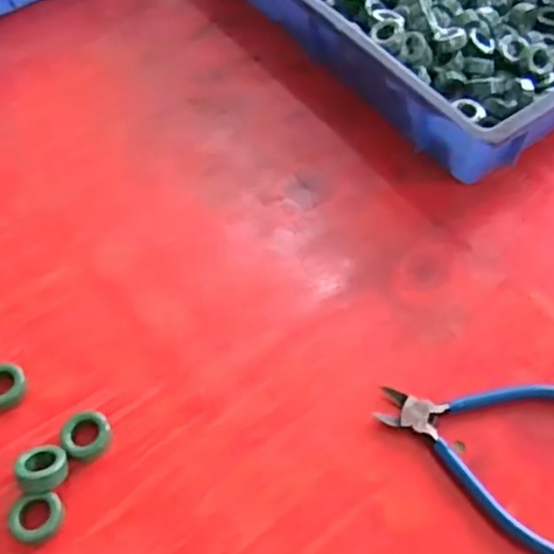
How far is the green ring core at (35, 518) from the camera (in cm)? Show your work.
Endpoints: (6, 518), (63, 518)
Real span ≈ 3.5 cm
Apparent span = 63 - 6 = 57 px
Focal length ≈ 710 px
Depth = focal length × real span / apparent span = 710 × 3.5 / 57 = 43.6 cm
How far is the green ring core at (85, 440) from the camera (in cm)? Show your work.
Endpoints: (59, 437), (111, 437)
Real span ≈ 3.4 cm
Apparent span = 111 - 59 = 52 px
Depth = focal length × real span / apparent span = 710 × 3.4 / 52 = 46.4 cm
